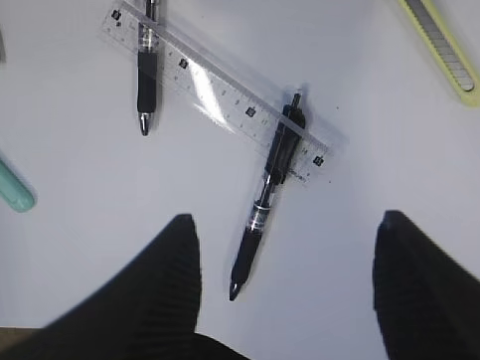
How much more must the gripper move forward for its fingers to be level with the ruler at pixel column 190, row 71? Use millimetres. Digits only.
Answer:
183
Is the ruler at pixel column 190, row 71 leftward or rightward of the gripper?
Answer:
left
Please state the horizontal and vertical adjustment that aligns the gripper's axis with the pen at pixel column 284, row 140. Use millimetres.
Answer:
4 right and 55 down
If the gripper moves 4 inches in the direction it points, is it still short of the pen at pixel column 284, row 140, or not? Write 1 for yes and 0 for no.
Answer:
1
